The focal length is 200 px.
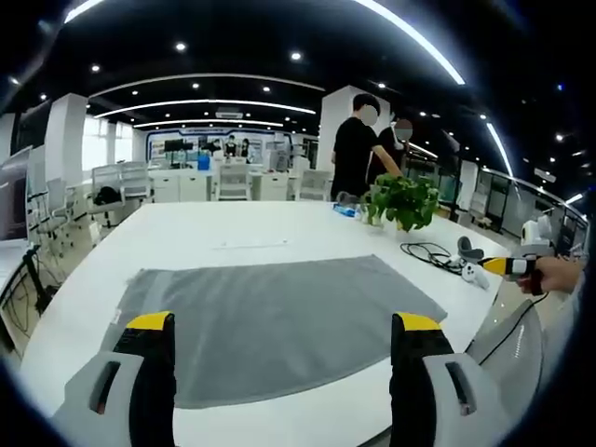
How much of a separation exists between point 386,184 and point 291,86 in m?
4.200

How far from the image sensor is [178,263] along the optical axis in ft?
1.512

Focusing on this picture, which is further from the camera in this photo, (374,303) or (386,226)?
(386,226)

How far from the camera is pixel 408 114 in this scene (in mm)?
3422

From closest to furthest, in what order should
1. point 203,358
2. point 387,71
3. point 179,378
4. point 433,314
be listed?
1. point 179,378
2. point 203,358
3. point 433,314
4. point 387,71

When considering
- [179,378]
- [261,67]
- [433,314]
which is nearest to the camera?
[179,378]

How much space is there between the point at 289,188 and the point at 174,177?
5.665 feet

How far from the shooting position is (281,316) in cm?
34.7

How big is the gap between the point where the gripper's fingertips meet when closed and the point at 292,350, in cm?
21.0

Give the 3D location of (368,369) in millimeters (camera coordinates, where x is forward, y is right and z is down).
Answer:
(234, 121, 225)

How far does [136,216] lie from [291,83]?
4.059 meters

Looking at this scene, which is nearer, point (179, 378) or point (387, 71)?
point (179, 378)

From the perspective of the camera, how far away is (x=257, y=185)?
9.380 ft

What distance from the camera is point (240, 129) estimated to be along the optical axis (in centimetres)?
556.6

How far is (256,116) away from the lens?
5501mm

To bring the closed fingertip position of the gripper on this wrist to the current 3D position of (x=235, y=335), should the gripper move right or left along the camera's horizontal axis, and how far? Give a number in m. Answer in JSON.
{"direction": "left", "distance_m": 0.093}

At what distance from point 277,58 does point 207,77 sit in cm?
168.8

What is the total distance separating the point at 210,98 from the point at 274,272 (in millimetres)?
5411

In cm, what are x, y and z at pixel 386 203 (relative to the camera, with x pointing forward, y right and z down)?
(77.7, 40.4, -9.8)

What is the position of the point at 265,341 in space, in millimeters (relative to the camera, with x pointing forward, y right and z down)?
(284, -43, 189)

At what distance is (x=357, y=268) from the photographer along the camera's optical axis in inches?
21.28

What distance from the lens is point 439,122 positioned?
318.7 cm

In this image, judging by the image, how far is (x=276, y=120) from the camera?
568.6cm

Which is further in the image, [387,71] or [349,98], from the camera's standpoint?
[349,98]

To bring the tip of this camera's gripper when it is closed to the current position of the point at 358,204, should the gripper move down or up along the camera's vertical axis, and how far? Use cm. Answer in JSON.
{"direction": "up", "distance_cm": 16.6}

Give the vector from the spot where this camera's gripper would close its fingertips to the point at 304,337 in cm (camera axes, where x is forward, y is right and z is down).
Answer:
(17.6, 2.5, 14.0)

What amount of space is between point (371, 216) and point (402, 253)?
0.230m
